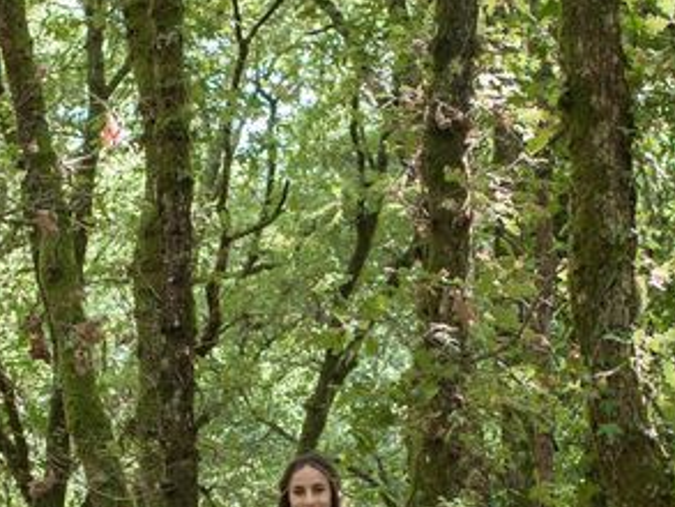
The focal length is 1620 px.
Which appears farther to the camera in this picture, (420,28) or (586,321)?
(420,28)

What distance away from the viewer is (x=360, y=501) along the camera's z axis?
58.3 feet

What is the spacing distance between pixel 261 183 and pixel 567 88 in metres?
18.6

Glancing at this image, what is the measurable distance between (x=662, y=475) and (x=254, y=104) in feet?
35.0

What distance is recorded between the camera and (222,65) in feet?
55.6

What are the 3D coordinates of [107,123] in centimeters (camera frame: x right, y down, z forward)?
(-133, -75, 936)

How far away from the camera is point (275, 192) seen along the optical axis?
21614 mm

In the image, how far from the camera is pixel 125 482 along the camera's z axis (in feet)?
29.6

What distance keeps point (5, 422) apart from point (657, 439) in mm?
10299

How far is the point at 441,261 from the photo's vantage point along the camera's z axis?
841 cm

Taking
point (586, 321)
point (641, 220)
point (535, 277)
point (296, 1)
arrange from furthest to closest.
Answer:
1. point (296, 1)
2. point (535, 277)
3. point (641, 220)
4. point (586, 321)

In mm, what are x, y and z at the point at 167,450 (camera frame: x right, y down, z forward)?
(-844, 974, 8043)

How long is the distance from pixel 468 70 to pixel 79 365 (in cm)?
270

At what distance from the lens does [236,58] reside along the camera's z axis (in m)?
17.6

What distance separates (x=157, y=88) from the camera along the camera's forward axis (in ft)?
27.2

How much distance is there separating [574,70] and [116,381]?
8574 millimetres

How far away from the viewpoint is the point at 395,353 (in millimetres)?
25259

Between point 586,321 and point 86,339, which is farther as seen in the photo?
point 86,339

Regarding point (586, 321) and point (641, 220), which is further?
point (641, 220)

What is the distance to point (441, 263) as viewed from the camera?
8.41m

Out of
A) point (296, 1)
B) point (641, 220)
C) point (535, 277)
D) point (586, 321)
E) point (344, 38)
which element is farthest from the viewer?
point (296, 1)

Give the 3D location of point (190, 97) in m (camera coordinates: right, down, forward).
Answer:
(-0.76, -0.81, 8.39)

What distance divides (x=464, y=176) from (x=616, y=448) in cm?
268
